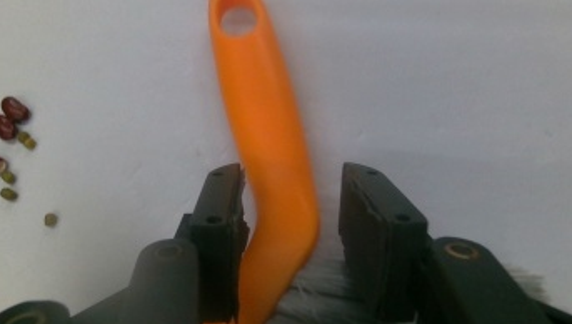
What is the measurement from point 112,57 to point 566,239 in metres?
0.178

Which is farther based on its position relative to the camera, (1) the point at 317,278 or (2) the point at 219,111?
(2) the point at 219,111

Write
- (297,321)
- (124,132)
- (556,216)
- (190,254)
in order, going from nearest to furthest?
(190,254) < (297,321) < (556,216) < (124,132)

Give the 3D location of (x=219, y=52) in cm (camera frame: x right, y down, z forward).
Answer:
(-2.3, -3.7, 12.1)

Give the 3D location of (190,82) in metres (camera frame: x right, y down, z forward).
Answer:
(-0.039, -0.032, 0.145)

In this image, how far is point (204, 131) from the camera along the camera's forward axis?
13.6cm

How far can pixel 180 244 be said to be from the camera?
6.7 cm

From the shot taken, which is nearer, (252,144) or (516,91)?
(252,144)

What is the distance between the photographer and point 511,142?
0.127 metres

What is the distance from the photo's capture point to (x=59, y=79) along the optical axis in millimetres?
150

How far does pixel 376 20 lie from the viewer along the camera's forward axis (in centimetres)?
14.9

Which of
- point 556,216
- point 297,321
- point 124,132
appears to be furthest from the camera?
point 124,132

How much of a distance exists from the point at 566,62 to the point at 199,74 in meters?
0.135

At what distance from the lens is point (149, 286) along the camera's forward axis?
0.180 feet

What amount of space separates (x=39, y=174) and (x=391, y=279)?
5.25 inches

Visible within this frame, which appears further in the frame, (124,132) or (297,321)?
(124,132)

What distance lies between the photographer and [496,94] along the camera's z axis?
0.439 feet

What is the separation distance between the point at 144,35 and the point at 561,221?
16.8 centimetres

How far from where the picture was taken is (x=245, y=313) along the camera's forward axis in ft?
0.286

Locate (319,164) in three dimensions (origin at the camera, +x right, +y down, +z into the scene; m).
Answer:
(0.011, 0.001, 0.129)

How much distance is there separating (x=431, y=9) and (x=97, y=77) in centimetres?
13.9

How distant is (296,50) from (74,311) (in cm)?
12.5

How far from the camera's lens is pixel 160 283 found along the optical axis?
56 millimetres
